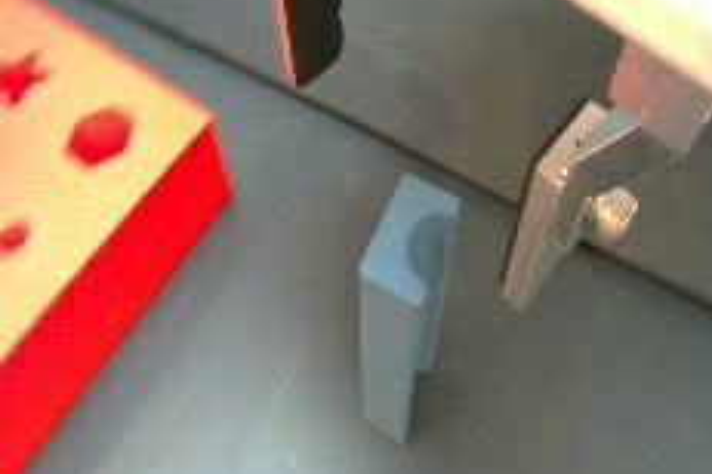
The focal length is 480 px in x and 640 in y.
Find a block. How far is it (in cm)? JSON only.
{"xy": [405, 272], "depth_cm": 16.1}
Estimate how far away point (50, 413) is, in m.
0.230
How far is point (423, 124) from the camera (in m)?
0.309
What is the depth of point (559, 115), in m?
0.280
